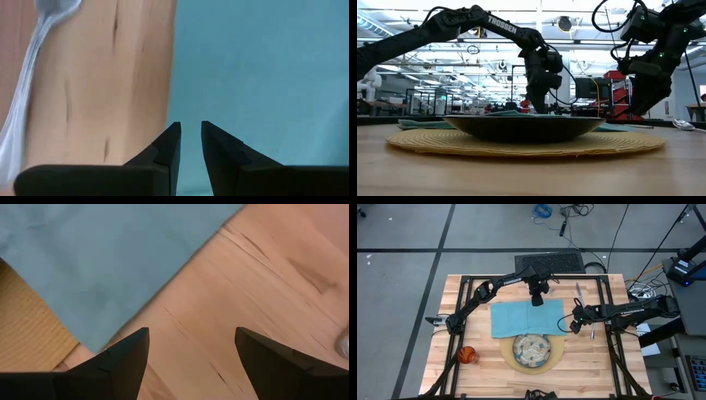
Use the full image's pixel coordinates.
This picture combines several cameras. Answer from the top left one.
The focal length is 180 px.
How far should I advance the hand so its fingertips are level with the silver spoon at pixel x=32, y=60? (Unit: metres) Around 0.015m
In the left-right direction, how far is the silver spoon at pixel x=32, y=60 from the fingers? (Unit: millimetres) Left 101mm
